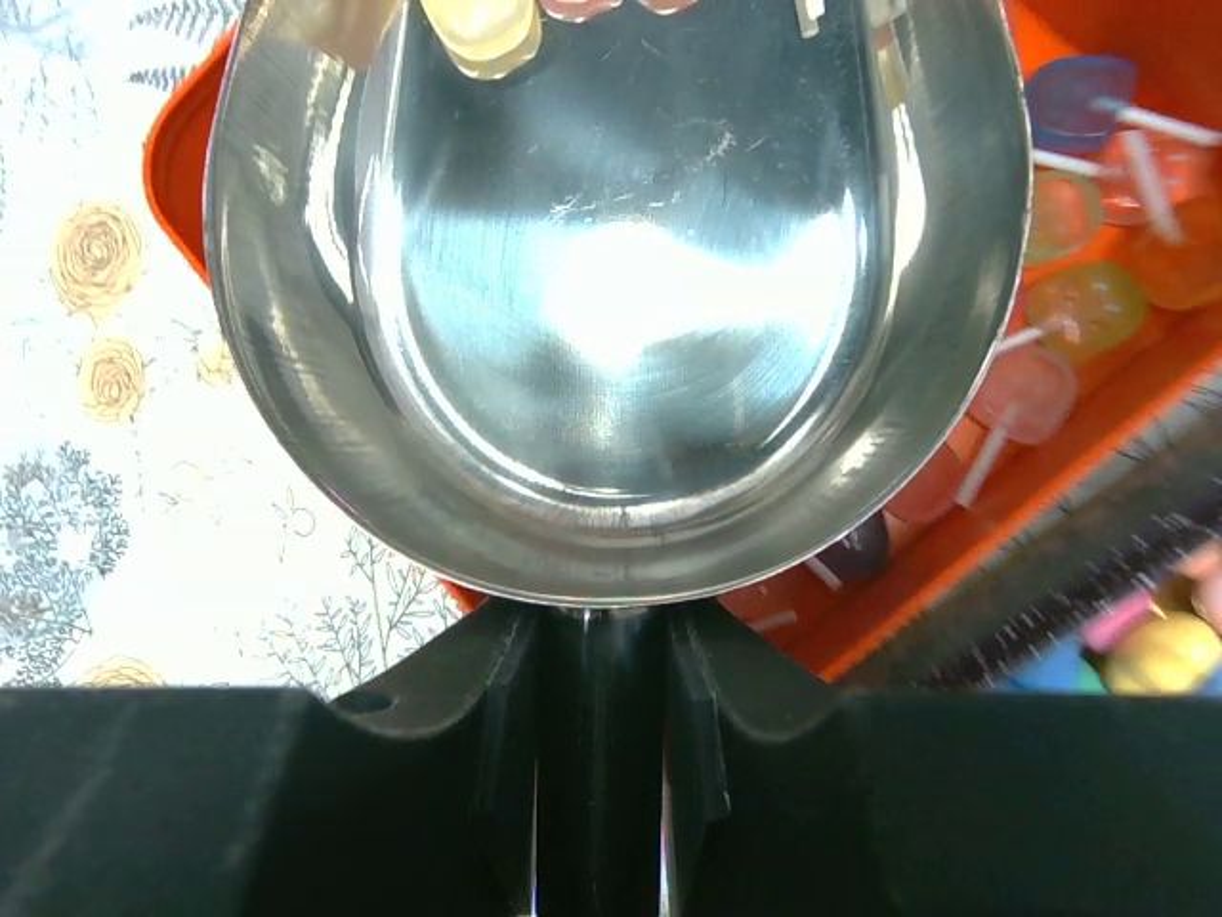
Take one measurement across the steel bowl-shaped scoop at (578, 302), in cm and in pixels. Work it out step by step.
Real size ≈ 11.4 cm
Edges: (218, 302), (1009, 302)
Apparent size = 1009 - 218 = 791 px
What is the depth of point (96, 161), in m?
0.238
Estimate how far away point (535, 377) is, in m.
0.129
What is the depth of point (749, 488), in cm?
12.2
